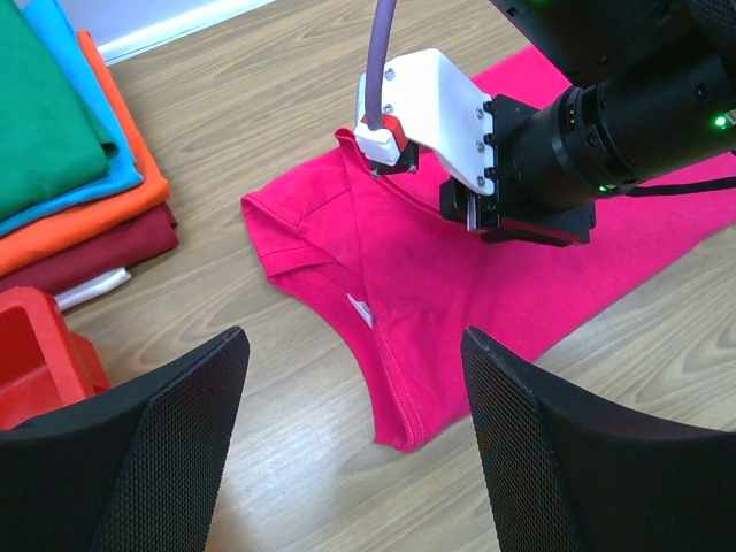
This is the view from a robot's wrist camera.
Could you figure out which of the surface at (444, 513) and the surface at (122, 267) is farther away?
surface at (122, 267)
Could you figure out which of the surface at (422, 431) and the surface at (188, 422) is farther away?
surface at (422, 431)
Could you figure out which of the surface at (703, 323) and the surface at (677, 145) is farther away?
surface at (703, 323)
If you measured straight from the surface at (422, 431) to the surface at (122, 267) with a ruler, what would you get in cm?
26.3
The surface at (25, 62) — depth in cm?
33.4
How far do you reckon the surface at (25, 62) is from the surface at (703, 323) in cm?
55.2
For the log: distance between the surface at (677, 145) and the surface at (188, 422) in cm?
20.3
